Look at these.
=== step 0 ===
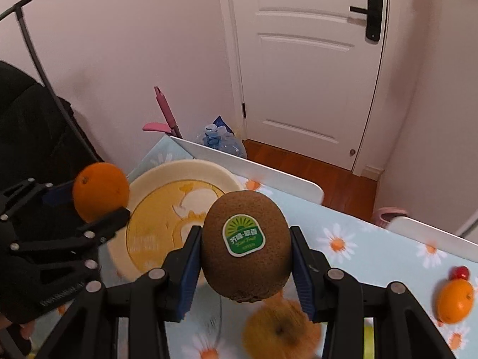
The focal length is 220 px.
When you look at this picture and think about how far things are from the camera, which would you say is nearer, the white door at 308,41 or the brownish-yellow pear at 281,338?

The brownish-yellow pear.

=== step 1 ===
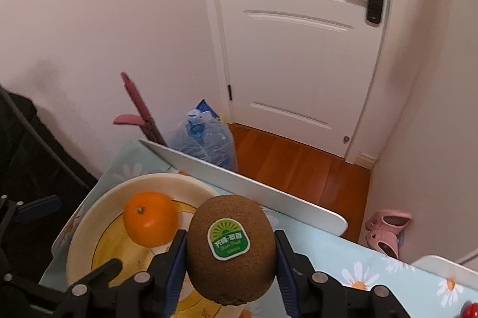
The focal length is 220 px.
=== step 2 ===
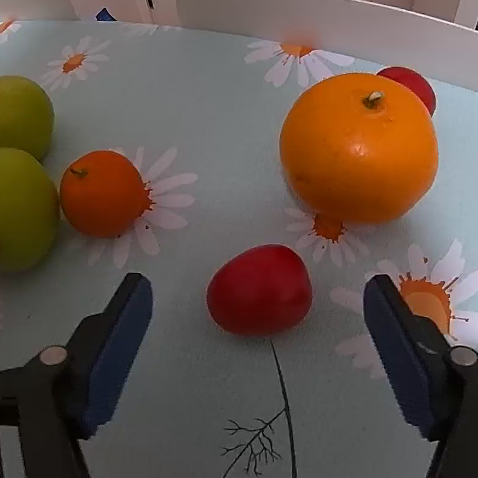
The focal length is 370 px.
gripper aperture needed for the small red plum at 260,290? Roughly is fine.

4 centimeters.

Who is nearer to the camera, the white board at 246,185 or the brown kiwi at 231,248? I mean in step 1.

The brown kiwi.

